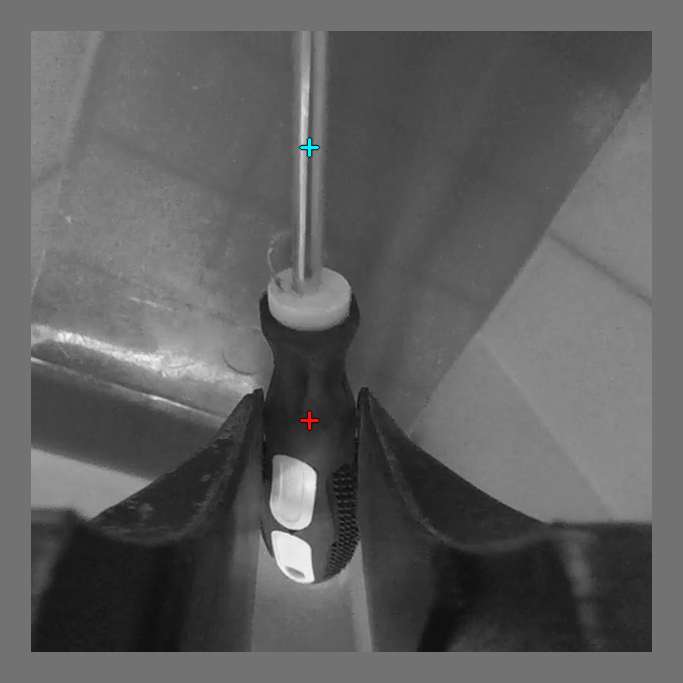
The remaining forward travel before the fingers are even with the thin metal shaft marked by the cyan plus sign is 0.014 metres.
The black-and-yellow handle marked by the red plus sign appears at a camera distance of 0.123 metres.
